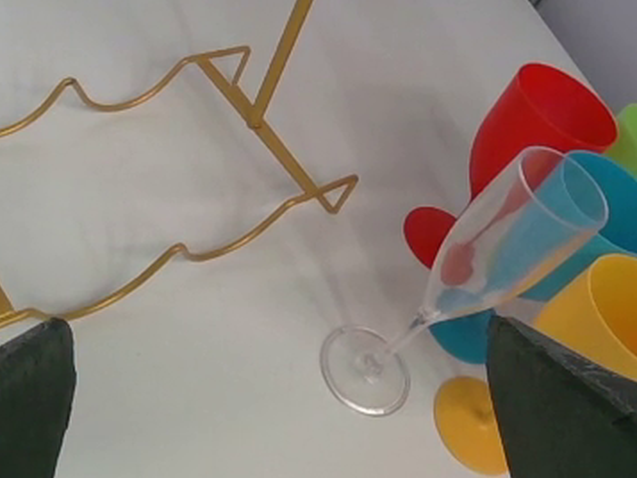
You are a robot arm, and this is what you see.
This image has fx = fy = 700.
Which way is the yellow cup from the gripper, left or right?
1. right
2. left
1. right
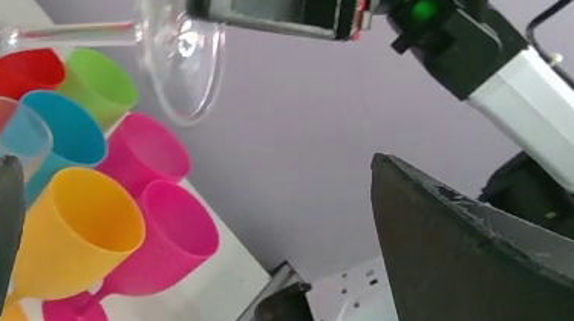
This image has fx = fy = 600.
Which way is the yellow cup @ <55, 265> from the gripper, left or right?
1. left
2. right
1. left
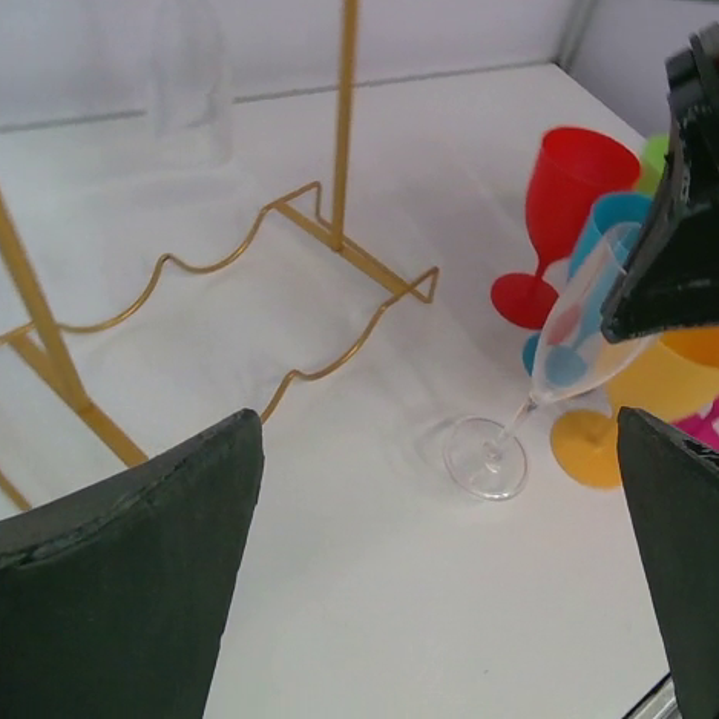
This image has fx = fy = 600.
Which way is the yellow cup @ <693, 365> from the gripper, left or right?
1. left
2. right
2. right
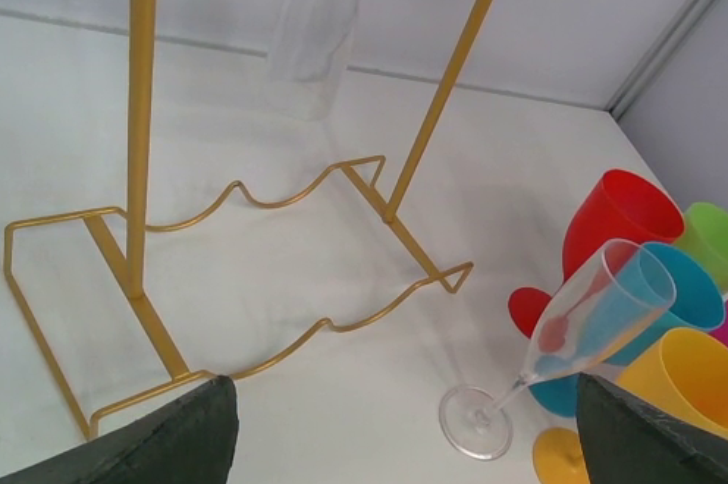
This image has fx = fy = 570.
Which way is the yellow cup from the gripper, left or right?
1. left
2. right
2. right
